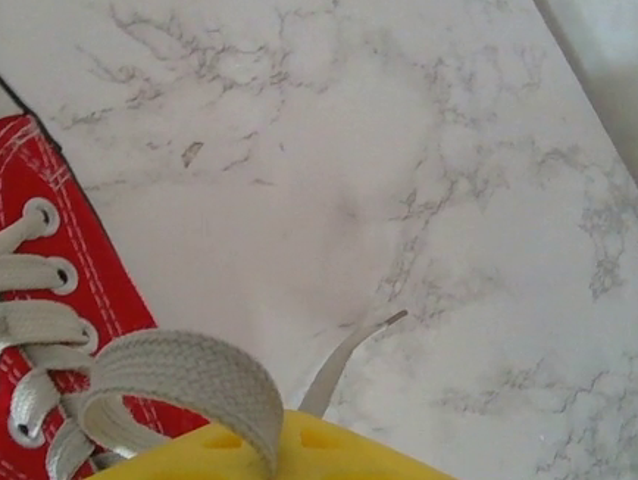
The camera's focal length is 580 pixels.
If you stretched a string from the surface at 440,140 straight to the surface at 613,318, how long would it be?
0.195 metres.
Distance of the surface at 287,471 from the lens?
0.071 metres.
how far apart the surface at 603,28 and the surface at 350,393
0.481 metres.
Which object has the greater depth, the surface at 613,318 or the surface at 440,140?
The surface at 613,318.
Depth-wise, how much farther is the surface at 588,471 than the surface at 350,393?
0.102 metres.
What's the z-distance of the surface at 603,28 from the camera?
0.560 metres.
